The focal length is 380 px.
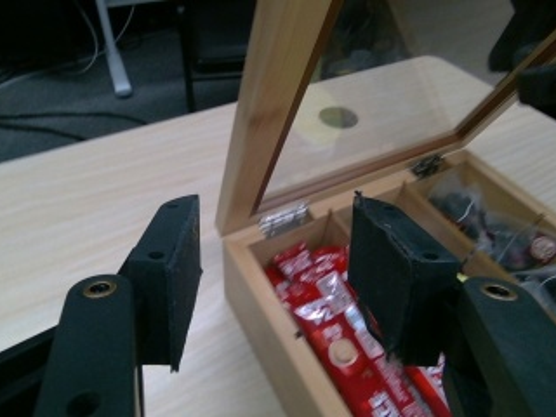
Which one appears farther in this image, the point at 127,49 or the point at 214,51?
the point at 127,49

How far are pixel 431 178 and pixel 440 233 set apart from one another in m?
0.053

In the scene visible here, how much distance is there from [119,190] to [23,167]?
0.117 meters

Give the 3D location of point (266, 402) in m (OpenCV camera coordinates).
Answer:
(-0.008, 0.130, 0.253)

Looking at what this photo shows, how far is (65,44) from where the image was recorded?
1526mm

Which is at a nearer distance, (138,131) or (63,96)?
(138,131)

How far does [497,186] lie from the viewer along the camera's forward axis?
311mm

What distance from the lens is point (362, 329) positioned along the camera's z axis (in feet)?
0.726

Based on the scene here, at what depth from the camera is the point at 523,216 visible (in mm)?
298

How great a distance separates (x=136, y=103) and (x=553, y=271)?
1637 mm

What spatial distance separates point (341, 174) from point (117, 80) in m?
1.693

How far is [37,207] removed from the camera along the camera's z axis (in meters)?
0.349

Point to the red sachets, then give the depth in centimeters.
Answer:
[337, 339], 20.9 centimeters

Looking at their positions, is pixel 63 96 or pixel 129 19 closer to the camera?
pixel 63 96

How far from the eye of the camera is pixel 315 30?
0.459 feet

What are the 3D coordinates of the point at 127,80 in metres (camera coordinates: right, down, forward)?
(-0.691, -0.587, 1.674)

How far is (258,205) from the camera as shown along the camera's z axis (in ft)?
0.793

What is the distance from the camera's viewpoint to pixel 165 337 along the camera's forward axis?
76 mm
